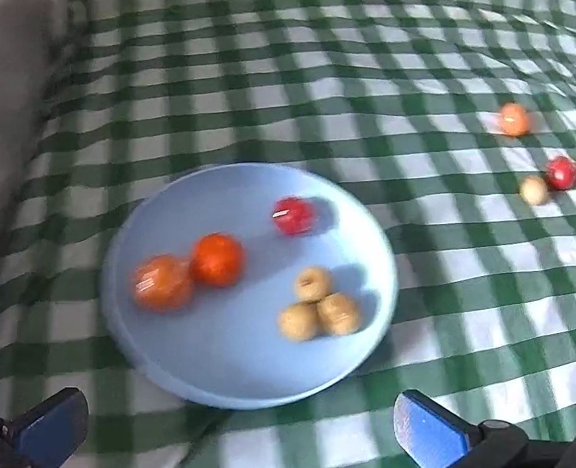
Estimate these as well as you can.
Roughly how much farther back than the light blue plate at pixel [245, 370] is the orange fruit at pixel [513, 118]? Report lengths in centimeters. Use a full sentence. From the viewpoint, the orange fruit at pixel [513, 118] is farther than the light blue plate at pixel [245, 370] by approximately 16.3 cm.
How far off is pixel [217, 311] from whoever took this picture? Report lengths in centimeters. Use a full sentence. The depth of pixel [217, 311] is 31.8 cm.
In this photo, does pixel [355, 353] lie less than 40 cm from the point the shot was taken from? Return a boolean. True
Does the camera see pixel [191, 209] from a shorter distance than pixel [459, 27]? Return a boolean. True
If I'm looking through this camera, how far away is pixel [298, 158]? Report lengths in centimeters. Use a full sentence. The distance from the camera to pixel [298, 158] comes out to 42.5 cm.
Which is further off, pixel [366, 0] or pixel [192, 451]? Use a full sentence. Seen from the camera, of pixel [366, 0] and pixel [192, 451] the further one is pixel [366, 0].
